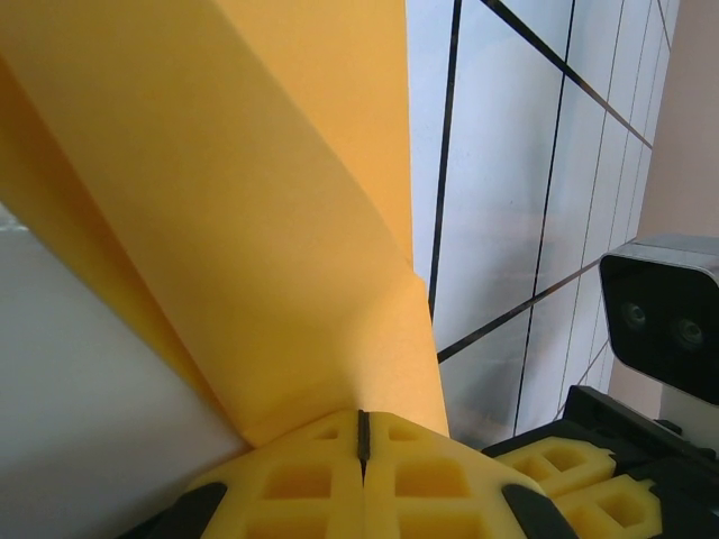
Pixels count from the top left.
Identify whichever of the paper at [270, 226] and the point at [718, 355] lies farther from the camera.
the point at [718, 355]
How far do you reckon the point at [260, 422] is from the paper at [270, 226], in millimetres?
~34 millimetres
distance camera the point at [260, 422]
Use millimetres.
~75 millimetres
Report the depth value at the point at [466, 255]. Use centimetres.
~14 centimetres
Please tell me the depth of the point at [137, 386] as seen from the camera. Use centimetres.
~6 centimetres
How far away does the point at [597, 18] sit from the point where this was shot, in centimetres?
~21 centimetres
